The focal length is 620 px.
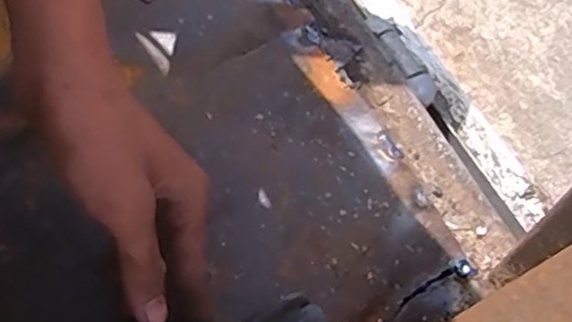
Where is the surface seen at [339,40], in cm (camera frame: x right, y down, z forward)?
(3.8, -8.9, 46.9)

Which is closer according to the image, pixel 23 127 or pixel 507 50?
pixel 23 127

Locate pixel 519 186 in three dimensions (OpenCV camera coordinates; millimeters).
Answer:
(175, 20, 476)

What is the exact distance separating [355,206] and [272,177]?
2.23 inches

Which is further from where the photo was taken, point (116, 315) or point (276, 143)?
point (276, 143)

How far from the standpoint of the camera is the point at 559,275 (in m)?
0.215

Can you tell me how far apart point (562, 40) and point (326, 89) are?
1766 mm

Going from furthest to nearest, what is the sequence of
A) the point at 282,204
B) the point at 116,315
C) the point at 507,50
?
the point at 507,50, the point at 282,204, the point at 116,315

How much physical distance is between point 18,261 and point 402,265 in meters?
0.236

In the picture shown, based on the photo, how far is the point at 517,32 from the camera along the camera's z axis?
1.987 m

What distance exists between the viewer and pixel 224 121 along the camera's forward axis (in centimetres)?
42.3

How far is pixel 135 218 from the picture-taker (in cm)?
26.4

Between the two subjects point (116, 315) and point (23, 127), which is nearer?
point (116, 315)

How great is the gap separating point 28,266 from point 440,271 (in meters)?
0.252

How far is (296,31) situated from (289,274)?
181 mm

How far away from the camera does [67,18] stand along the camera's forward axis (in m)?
0.265

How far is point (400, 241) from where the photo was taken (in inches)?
15.04

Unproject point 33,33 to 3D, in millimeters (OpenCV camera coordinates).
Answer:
(-109, -54, 266)

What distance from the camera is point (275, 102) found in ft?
1.407

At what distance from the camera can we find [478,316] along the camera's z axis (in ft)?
0.763

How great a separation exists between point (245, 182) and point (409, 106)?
0.132m

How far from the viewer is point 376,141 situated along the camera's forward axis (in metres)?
0.415

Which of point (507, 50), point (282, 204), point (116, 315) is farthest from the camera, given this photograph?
point (507, 50)
